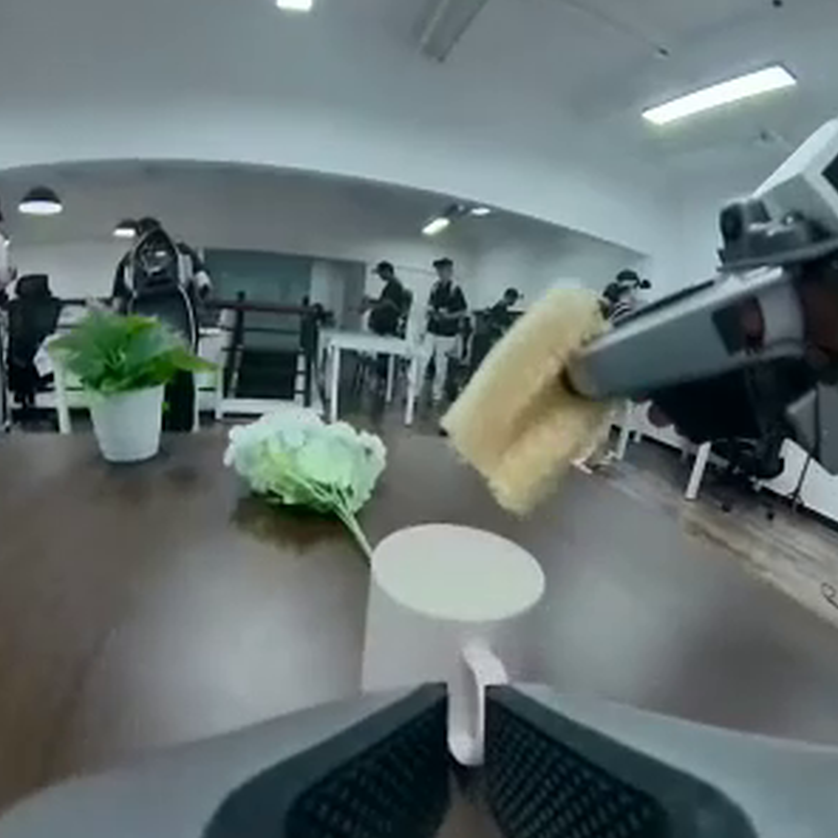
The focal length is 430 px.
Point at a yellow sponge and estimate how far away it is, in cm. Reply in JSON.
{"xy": [516, 423], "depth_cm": 19.6}
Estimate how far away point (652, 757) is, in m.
0.065
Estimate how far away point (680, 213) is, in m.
3.668
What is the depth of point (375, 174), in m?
2.962
